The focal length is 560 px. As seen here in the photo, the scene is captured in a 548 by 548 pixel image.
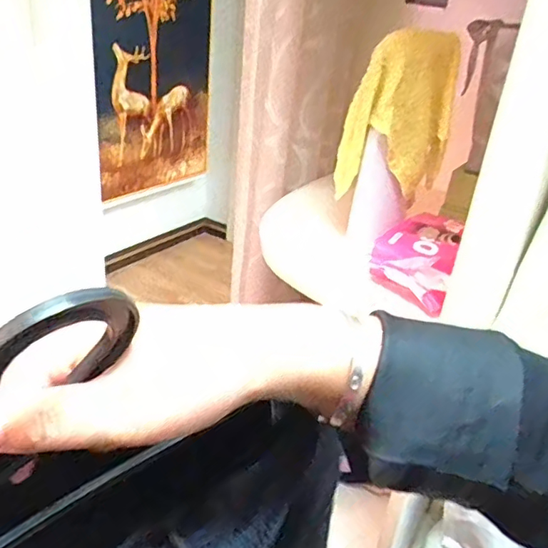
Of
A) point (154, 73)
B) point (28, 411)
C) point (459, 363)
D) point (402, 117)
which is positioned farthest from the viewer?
point (154, 73)

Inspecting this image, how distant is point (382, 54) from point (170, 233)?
219.2cm

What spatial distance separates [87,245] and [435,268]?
1653 mm

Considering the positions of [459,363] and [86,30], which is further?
[86,30]

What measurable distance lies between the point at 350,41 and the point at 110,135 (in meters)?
1.703

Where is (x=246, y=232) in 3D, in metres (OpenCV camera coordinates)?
(-0.048, -0.072, 0.982)

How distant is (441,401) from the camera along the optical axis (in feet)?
0.821

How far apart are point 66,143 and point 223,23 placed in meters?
1.068

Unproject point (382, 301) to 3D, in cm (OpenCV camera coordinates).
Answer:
(12.9, 3.3, 66.4)

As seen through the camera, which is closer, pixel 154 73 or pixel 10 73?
pixel 10 73

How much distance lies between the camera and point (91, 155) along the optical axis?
1.860m

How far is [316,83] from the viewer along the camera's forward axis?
2.986ft

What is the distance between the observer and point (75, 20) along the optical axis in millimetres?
1652

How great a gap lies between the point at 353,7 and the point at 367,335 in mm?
781

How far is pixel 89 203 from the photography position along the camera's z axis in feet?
6.339

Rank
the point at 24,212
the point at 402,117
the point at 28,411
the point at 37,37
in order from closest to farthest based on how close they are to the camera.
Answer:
the point at 28,411
the point at 402,117
the point at 37,37
the point at 24,212

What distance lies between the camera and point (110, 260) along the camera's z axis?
220.6 centimetres

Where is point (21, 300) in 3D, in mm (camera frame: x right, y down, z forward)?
(-886, 94, 1954)

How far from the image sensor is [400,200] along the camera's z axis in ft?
2.281

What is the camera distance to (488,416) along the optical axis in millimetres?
251

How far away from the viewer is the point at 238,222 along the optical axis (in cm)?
99.9

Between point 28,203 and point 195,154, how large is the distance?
1.150 meters

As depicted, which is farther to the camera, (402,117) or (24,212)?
(24,212)
